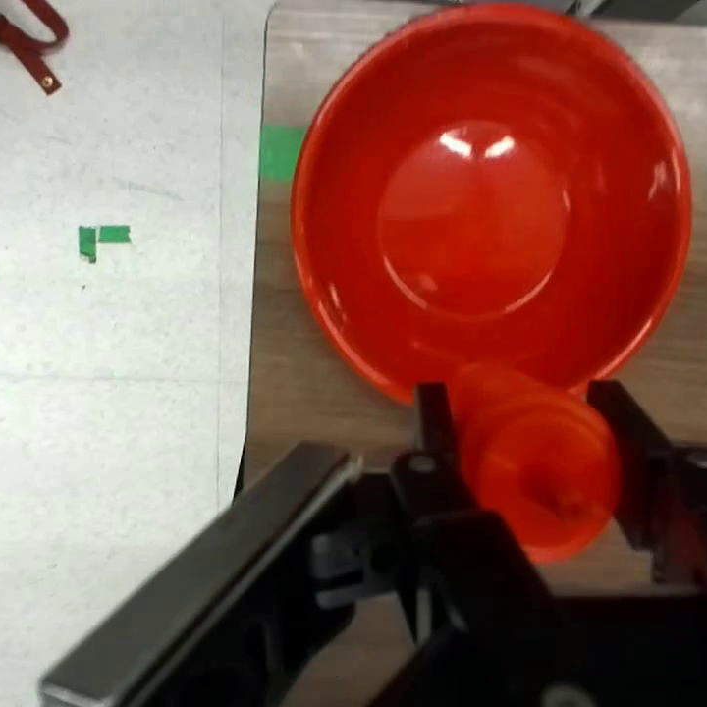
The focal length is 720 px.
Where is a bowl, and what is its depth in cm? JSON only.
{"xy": [492, 192], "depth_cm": 33.4}
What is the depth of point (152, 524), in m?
1.063
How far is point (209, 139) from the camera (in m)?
0.984
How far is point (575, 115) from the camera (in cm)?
30.3
